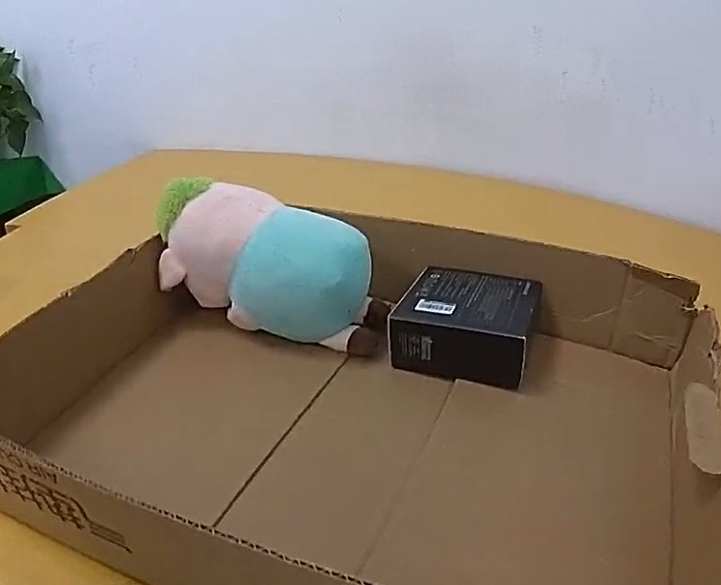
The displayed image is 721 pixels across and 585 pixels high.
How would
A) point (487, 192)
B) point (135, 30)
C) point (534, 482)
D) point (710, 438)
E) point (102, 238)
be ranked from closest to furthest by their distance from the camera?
point (710, 438) < point (534, 482) < point (102, 238) < point (487, 192) < point (135, 30)

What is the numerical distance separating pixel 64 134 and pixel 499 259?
108.8cm

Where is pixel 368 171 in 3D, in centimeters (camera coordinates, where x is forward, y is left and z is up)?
(92.1, -1.3, 19.0)

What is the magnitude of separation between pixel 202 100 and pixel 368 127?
12.69 inches

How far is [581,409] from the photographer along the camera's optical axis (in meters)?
0.40

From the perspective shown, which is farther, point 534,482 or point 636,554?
point 534,482

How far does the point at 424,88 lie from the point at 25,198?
909 millimetres

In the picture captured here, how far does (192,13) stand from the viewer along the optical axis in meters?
0.96

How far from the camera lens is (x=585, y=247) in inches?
26.93

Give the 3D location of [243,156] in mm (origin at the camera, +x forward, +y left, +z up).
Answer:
(1032, 203, 249)

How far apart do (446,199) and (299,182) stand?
0.701 ft

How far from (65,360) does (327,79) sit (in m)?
0.70

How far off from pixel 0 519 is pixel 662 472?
43.4cm

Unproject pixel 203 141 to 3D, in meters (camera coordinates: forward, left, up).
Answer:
(1.081, 0.291, 0.296)

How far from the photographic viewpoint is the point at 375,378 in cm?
43.1

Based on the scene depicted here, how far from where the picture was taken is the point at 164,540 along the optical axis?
0.23 meters

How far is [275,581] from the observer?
0.687 ft

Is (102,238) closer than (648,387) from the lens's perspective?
No

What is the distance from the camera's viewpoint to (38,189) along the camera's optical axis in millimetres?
1232

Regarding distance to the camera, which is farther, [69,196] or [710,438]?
[69,196]

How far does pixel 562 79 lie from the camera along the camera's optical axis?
815 mm

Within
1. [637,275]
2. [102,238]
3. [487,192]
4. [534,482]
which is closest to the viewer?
[534,482]

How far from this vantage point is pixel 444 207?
77.6 centimetres
